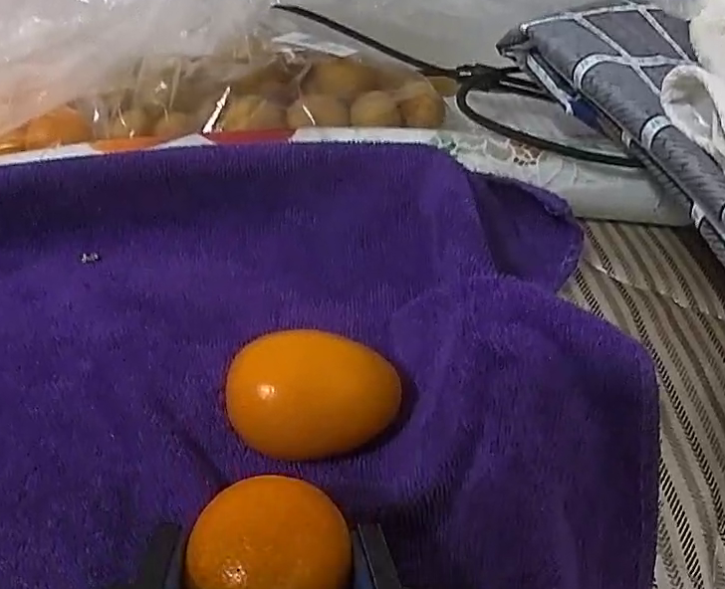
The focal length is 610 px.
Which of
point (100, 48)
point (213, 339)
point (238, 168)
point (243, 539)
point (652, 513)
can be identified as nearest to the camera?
point (243, 539)

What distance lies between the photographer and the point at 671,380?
183 millimetres

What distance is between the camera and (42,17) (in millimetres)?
253

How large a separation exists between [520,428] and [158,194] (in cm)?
14.4

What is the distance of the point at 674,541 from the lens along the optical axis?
0.140m

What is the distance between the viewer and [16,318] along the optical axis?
0.182 meters

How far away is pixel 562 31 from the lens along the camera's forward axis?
0.240m

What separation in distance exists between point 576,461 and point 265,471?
0.072 m

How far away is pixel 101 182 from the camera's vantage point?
7.85 inches

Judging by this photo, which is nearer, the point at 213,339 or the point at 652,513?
the point at 652,513

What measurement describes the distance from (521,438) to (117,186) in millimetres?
157

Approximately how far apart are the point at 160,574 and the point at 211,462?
0.189 ft

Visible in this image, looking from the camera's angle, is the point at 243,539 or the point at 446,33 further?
the point at 446,33

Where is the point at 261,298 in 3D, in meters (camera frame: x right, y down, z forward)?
(-0.031, 0.001, 0.186)

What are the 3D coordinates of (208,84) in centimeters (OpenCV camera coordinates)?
(-6.4, -9.5, 25.5)

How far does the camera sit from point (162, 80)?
251 millimetres

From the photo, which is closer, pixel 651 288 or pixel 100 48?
pixel 651 288

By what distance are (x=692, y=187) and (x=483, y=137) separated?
0.271ft

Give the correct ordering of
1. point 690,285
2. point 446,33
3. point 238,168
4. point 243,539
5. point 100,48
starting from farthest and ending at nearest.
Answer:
point 446,33, point 100,48, point 690,285, point 238,168, point 243,539

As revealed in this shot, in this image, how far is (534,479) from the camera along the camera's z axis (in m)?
0.112

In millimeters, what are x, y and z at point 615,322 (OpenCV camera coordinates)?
(89, 7, 202)

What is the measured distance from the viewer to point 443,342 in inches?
5.76

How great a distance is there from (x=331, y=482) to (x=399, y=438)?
19 millimetres
